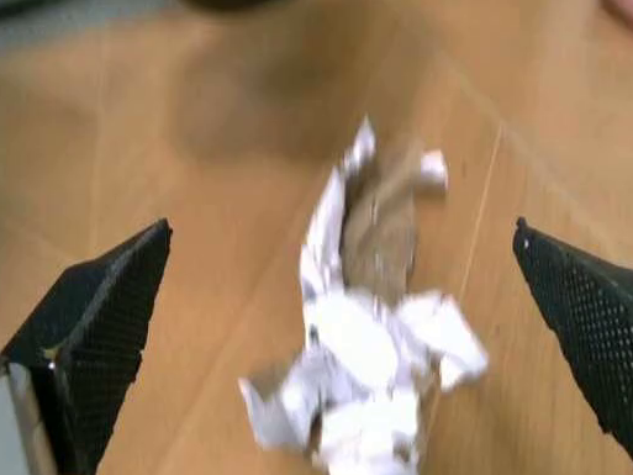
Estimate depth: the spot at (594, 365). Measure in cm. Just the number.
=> 9.2
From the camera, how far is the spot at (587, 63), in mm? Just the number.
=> 470
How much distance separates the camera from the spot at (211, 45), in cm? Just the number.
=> 55.2
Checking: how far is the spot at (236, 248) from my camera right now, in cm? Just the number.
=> 35.0
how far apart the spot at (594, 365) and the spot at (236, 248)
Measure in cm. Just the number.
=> 29.1
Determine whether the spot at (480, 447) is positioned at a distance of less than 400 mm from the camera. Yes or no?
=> Yes
